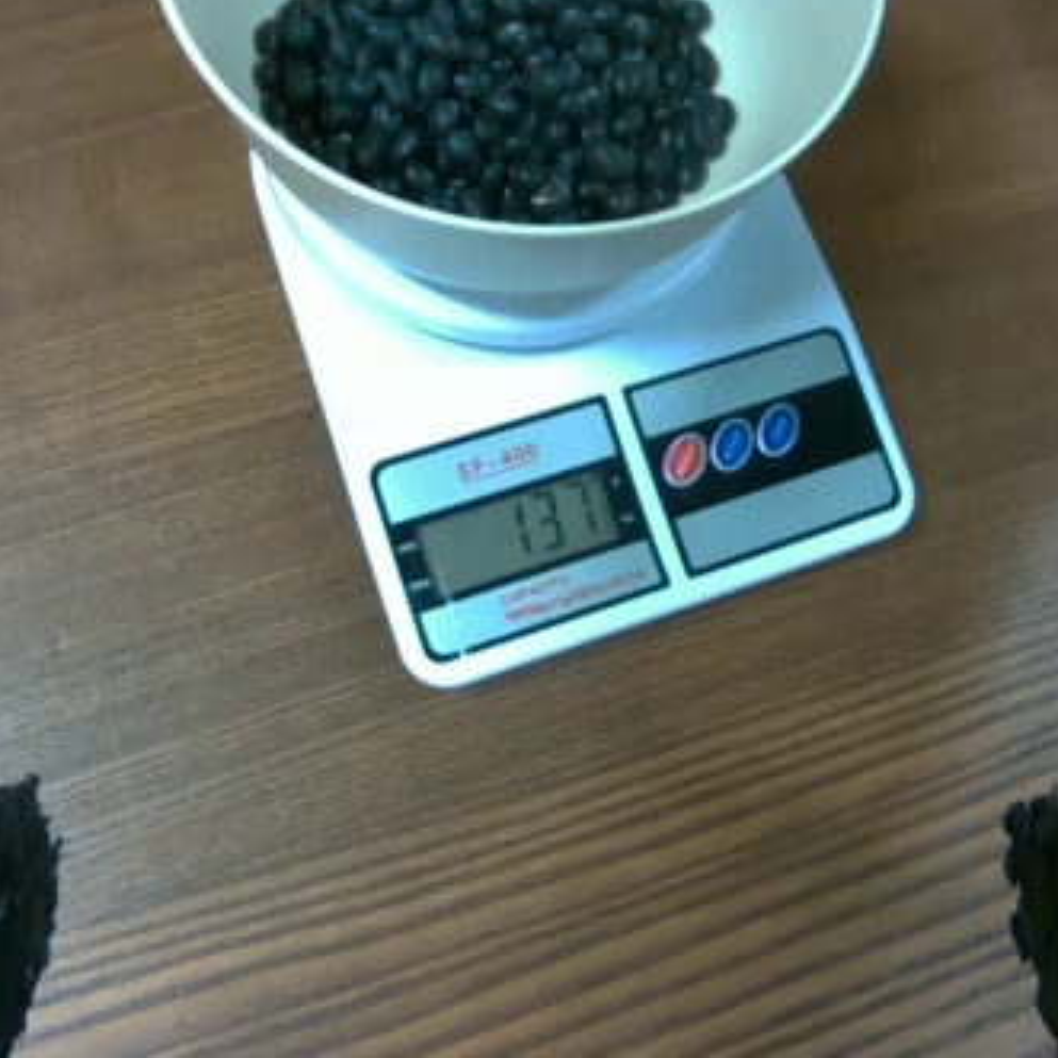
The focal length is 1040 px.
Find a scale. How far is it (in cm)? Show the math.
Location: (615, 449)
Endpoints: (332, 431), (827, 267)
Apparent size = √((827 - 332)² + (431 - 267)²) = 521 px
Real size ≈ 15.1 cm
Distance from the camera = focal length × real size / apparent size = 1040 × 15.1 / 521 = 30.1 cm
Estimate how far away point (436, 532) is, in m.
0.275
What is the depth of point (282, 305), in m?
0.310
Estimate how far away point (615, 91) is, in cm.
27.3
